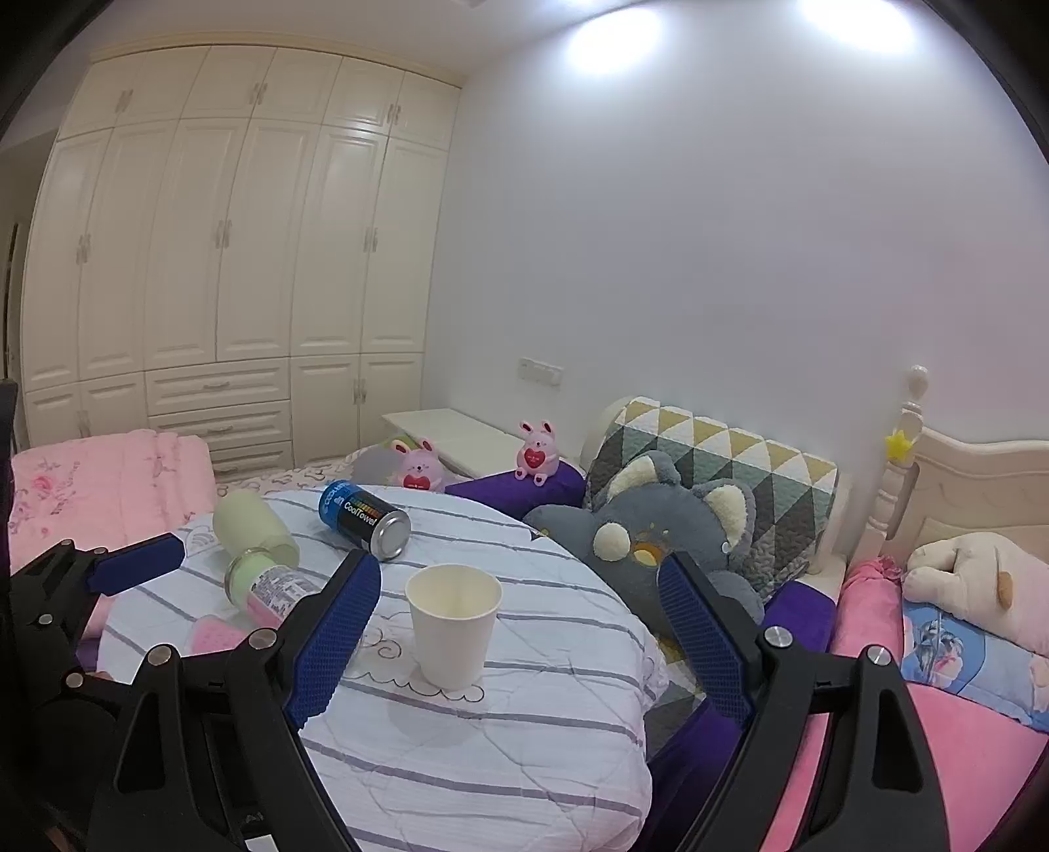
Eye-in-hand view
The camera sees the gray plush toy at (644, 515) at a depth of 88.3 cm.
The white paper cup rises 8.4 cm from the tabletop.
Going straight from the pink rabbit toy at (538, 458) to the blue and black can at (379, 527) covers 68.3 cm.
